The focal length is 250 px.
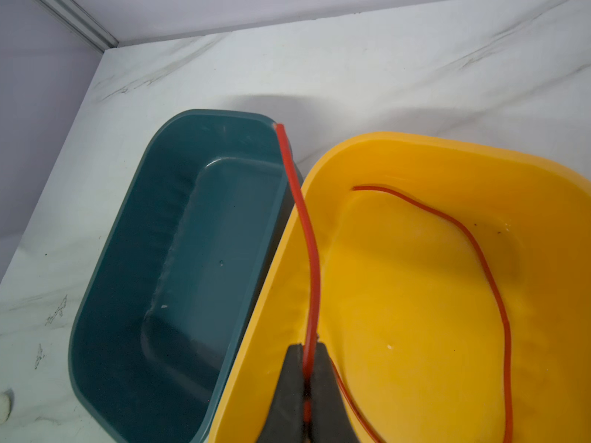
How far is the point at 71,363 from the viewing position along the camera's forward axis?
21.6 cm

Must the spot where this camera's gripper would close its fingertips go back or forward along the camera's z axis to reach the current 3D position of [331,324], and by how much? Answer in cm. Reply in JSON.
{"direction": "forward", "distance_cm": 10.5}

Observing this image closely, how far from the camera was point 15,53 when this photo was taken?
0.414 meters

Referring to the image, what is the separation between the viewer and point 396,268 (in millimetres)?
192

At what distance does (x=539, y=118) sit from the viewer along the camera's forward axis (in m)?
0.180

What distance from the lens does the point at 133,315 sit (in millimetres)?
263

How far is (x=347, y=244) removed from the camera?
21.1cm

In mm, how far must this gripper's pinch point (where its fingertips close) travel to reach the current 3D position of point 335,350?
115

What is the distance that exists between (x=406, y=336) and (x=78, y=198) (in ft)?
1.578

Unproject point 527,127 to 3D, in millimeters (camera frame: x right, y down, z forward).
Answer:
(178, -68, 182)

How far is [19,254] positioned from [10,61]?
0.293 meters

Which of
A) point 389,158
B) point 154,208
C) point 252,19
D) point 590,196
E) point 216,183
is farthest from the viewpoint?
point 252,19

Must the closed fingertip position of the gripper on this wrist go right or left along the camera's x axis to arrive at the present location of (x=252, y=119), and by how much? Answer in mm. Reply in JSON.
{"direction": "left", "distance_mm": 38}

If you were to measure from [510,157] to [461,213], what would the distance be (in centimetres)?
6.0

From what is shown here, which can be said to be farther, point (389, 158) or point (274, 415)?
point (389, 158)

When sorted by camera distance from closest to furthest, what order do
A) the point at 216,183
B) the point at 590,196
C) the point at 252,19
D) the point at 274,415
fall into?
the point at 274,415
the point at 590,196
the point at 216,183
the point at 252,19

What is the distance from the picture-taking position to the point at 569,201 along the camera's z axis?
0.394 ft

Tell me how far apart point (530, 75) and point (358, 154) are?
160 mm

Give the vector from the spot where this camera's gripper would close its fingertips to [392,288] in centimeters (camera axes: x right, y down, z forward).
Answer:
(7.2, 0.0, 9.5)

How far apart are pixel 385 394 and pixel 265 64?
34.2 centimetres

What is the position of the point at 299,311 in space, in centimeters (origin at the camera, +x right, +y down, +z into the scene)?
(0.4, 6.8, 20.3)

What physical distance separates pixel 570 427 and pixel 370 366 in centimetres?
10.3

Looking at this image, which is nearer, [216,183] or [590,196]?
[590,196]

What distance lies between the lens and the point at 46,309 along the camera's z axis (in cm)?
35.9

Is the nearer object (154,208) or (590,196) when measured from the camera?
(590,196)

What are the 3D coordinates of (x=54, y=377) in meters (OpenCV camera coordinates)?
(-0.292, 0.177, 0.319)

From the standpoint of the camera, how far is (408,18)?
24.4 cm
